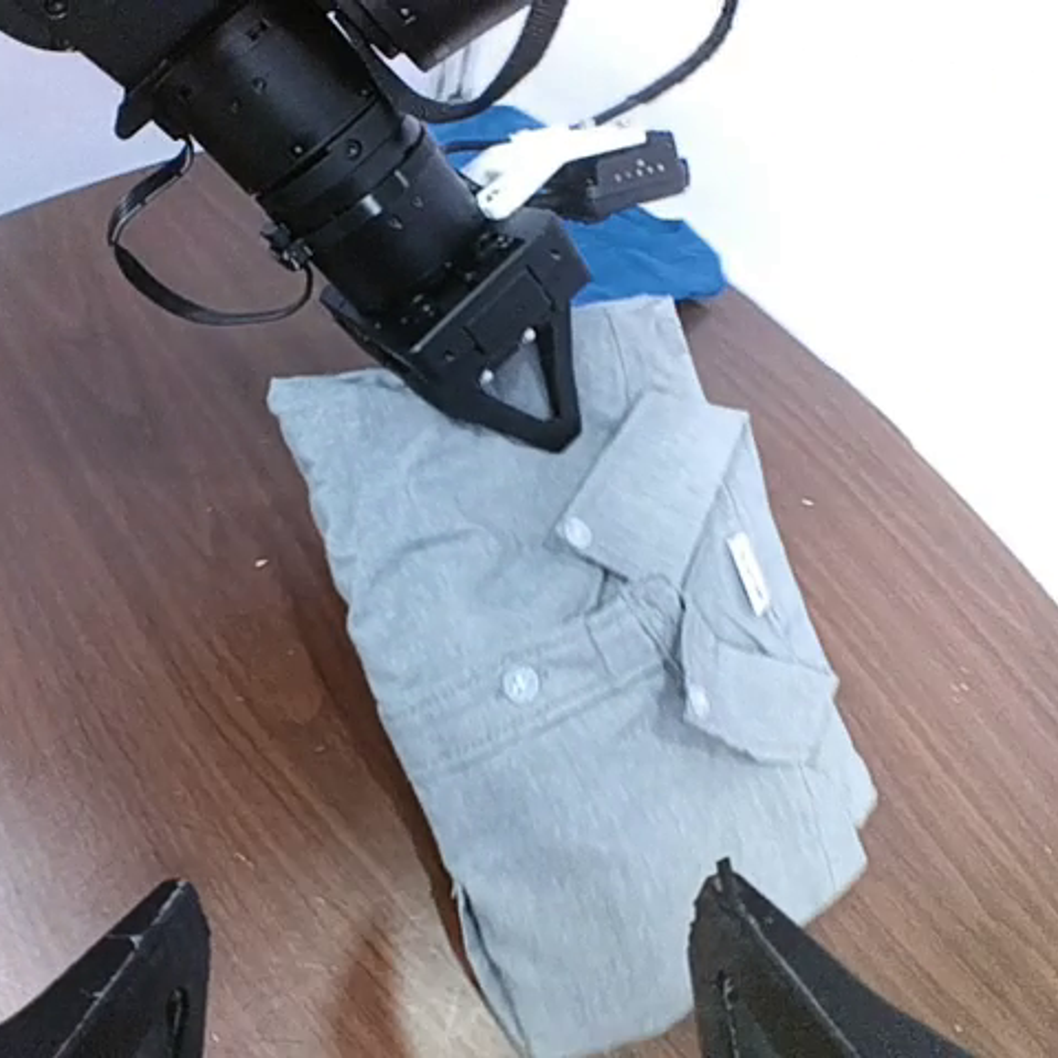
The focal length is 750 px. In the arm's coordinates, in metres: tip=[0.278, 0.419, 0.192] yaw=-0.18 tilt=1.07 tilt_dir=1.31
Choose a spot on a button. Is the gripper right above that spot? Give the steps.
Button: at (523, 682)
Going straight down, the gripper lands at: (382, 981)
Error right in the image ≈ 0.045 m
Error up in the image ≈ 0.100 m
Image right, in the arm's axes = (cos(yaw), sin(yaw)) = (cos(-0.18), sin(-0.18)) = (0.984, -0.179)
Image up, in the arm's axes = (-sin(yaw), cos(yaw)) = (0.179, 0.984)
Move = error right * image right + error up * image up = 0.045 * (0.984, -0.179) + 0.100 * (0.179, 0.984) = (0.062, 0.090) m
New position = tip + move = (0.278, 0.419) + (0.062, 0.090) = (0.340, 0.509) m
Distance to move = sqrt(0.062^2 + 0.090^2) = 0.109 m
Lined up (within 0.02 m)? 0.109 >= 0.02, so no
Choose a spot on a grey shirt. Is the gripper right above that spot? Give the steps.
Grey shirt: at (583, 629)
Going straight down, the gripper lands at: (382, 981)
Error right in the image ≈ 0.066 m
Error up in the image ≈ 0.118 m
Image right, in the arm's axes = (cos(yaw), sin(yaw)) = (cos(-0.18), sin(-0.18)) = (0.984, -0.179)
Image up, in the arm's axes = (-sin(yaw), cos(yaw)) = (0.179, 0.984)
Move = error right * image right + error up * image up = 0.066 * (0.984, -0.179) + 0.118 * (0.179, 0.984) = (0.086, 0.104) m
New position = tip + move = (0.278, 0.419) + (0.086, 0.104) = (0.364, 0.523) m
Distance to move = sqrt(0.086^2 + 0.104^2) = 0.135 m
Lined up (within 0.02 m)? 0.135 >= 0.02, so no
